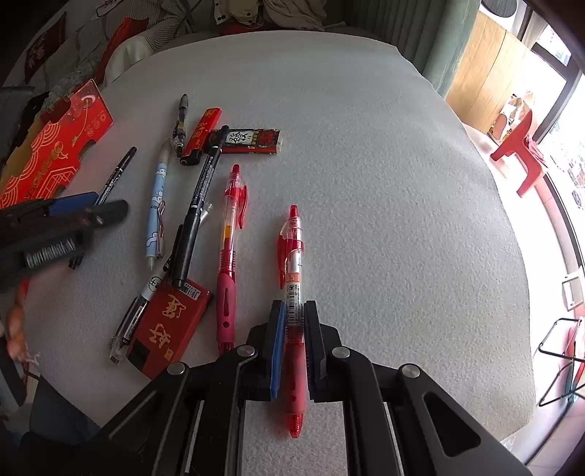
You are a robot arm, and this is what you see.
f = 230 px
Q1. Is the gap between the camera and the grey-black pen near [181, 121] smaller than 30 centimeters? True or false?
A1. true

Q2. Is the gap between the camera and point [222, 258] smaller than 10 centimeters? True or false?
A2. false

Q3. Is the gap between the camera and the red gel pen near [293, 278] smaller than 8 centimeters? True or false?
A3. false

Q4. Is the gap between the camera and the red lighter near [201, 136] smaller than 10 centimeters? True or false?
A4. false

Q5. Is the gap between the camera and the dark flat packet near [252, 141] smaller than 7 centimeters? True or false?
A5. false

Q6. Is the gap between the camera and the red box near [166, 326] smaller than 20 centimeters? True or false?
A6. true

